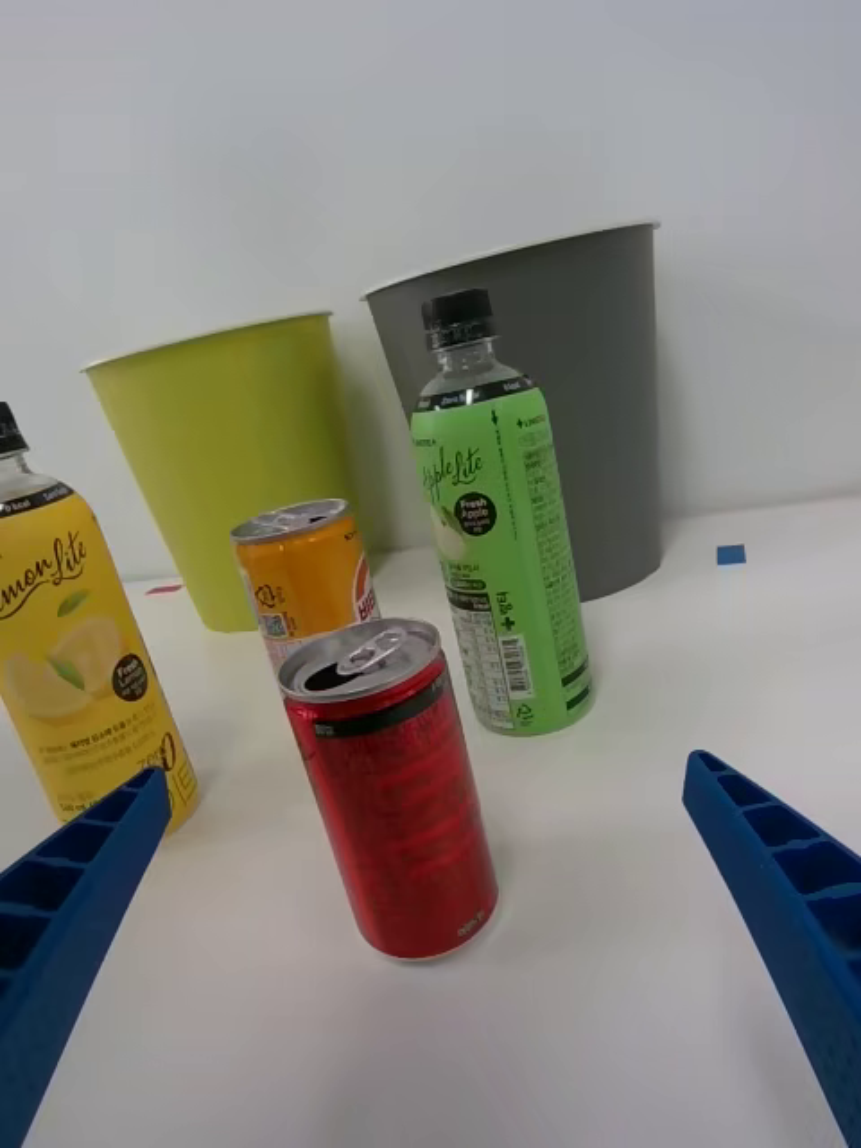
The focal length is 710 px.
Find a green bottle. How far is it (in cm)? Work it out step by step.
Position in the image: (485, 456)
Opposite edges: (455, 294), (535, 733)
Size in the image = sqrt((535 - 455)**2 + (733 - 294)**2) = 446 px
Real size ~ 20.6 cm
Depth = focal length * real size / size in the image = 710 * 20.6 / 446 = 32.8 cm
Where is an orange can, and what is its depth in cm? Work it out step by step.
Position in the image: (300, 571)
Opposite edges: (251, 599), (366, 559)
Size in the image = sqrt((366 - 251)**2 + (599 - 559)**2) = 122 px
Real size ~ 5.1 cm
Depth = focal length * real size / size in the image = 710 * 5.1 / 122 = 29.7 cm
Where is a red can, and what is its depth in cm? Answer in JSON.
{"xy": [377, 730], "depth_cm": 20.2}
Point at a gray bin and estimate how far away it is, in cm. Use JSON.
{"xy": [587, 325], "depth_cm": 41.9}
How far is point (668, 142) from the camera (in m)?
0.509
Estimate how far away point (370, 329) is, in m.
0.620
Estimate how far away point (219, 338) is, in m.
0.486
